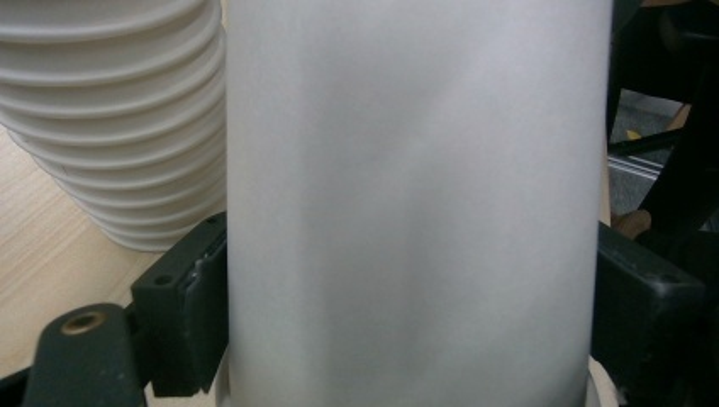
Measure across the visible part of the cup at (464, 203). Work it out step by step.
Actual span ≈ 6.5 cm
Edge pixels: (229, 201), (599, 205)
Span in the image = √((599 − 229)² + (205 − 201)²) = 370 px
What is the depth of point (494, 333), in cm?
5.8
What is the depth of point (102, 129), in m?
0.122
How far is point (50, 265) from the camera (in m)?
0.172
